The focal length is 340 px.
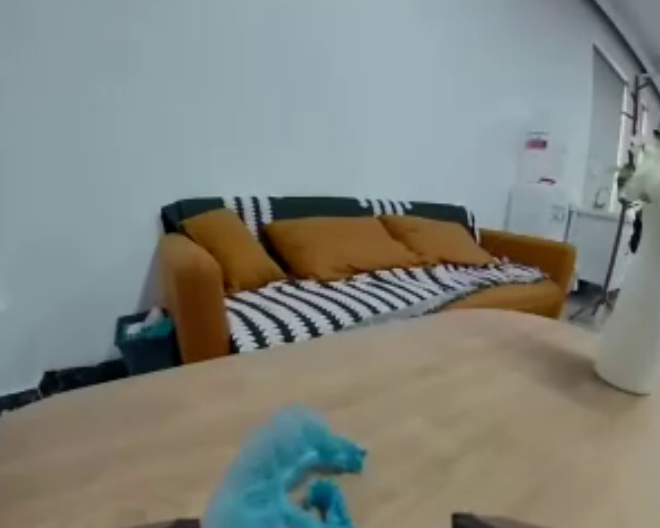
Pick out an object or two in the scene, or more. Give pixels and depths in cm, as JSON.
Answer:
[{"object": "orange sofa", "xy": [332, 274], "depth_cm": 103.7}]

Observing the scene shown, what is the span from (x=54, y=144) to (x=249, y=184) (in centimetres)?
67.2

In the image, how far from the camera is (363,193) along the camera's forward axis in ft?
5.073

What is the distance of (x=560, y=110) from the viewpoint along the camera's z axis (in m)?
2.252

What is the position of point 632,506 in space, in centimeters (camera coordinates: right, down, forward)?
(23.7, 16.6, 16.0)

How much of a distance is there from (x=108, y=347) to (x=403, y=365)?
114.4 cm

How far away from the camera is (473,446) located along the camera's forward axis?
9.56 inches

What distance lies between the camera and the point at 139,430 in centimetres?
25.0

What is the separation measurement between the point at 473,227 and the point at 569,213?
1447 millimetres

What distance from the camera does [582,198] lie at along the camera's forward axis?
268.0cm

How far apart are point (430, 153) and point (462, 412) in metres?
1.618

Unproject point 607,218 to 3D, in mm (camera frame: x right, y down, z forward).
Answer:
(2153, -484, 2308)

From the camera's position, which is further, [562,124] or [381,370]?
[562,124]

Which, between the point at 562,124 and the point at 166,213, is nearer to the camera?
the point at 166,213

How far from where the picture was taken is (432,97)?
64.80 inches

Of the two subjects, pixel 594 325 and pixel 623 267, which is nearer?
pixel 594 325

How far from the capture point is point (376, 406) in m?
0.302

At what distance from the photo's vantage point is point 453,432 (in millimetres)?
260
